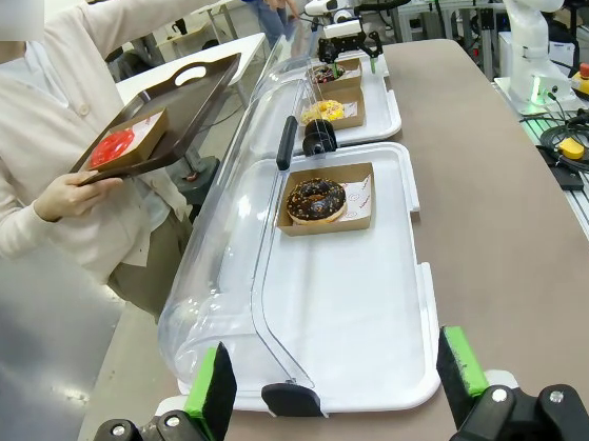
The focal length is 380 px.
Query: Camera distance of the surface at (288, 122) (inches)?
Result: The surface at (288, 122) sits about 16.6 inches away.
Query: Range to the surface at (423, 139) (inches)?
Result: Close to 26.6 inches.
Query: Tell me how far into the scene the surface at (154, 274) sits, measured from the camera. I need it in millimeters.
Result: The surface at (154, 274) sits about 830 millimeters away.
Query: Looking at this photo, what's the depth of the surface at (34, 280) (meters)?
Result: Somewhere near 2.239 meters.
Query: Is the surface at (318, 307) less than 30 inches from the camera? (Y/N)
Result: Y
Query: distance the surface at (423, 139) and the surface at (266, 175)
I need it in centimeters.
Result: About 41.4 centimeters apart.
